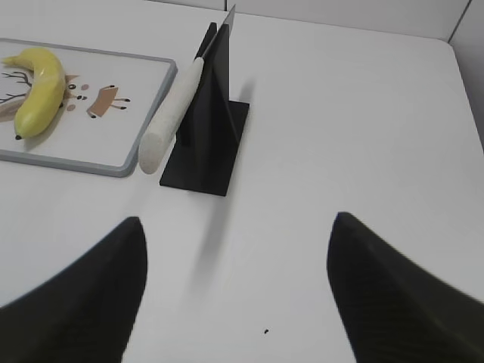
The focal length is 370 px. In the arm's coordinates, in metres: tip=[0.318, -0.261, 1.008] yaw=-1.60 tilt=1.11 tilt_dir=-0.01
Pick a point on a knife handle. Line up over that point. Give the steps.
Knife handle: pixel (165, 122)
Going straight down, the gripper lands: below the image
Gap right in the image ≈ -0.057 m
Gap up in the image ≈ 0.150 m
Image right, in the arm's axes = (cos(yaw), sin(yaw)) = (cos(-1.60), sin(-1.60)) = (-0.029, -1.000)
Image up, in the arm's axes = (-sin(yaw), cos(yaw)) = (1.000, -0.029)
Move = gap right × image right + gap up × image up = -0.057 × (-0.029, -1.000) + 0.150 × (1.000, -0.029) = (0.152, 0.053) m
New position = tip + move = (0.318, -0.261) + (0.152, 0.053) = (0.470, -0.208) m
Length of the move = √(0.152² + 0.053²) = 0.161 m
Lined up before the move (within 0.02 m)? 0.161 ≥ 0.02, so no
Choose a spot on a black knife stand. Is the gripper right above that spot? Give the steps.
Black knife stand: pixel (209, 134)
Going straight down, the gripper lands: below the image
Gap right in the image ≈ -0.035 m
Gap up in the image ≈ 0.233 m
Image right, in the arm's axes = (cos(yaw), sin(yaw)) = (cos(-1.60), sin(-1.60)) = (-0.029, -1.000)
Image up, in the arm's axes = (-sin(yaw), cos(yaw)) = (1.000, -0.029)
Move = gap right × image right + gap up × image up = -0.035 × (-0.029, -1.000) + 0.233 × (1.000, -0.029) = (0.234, 0.028) m
New position = tip + move = (0.318, -0.261) + (0.234, 0.028) = (0.552, -0.233) m
Length of the move = √(0.234² + 0.028²) = 0.236 m
Lined up (within 0.02 m)? 0.236 ≥ 0.02, so no
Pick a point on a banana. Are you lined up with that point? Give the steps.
Banana: pixel (39, 109)
Going straight down, the gripper lands: below the image
Gap right in the image ≈ -0.242 m
Gap up in the image ≈ 0.288 m
Image right, in the arm's axes = (cos(yaw), sin(yaw)) = (cos(-1.60), sin(-1.60)) = (-0.029, -1.000)
Image up, in the arm's axes = (-sin(yaw), cos(yaw)) = (1.000, -0.029)
Move = gap right × image right + gap up × image up = -0.242 × (-0.029, -1.000) + 0.288 × (1.000, -0.029) = (0.295, 0.234) m
New position = tip + move = (0.318, -0.261) + (0.295, 0.234) = (0.613, -0.027) m
Length of the move = √(0.295² + 0.234²) = 0.377 m
Lined up (within 0.02 m)? 0.377 ≥ 0.02, so no
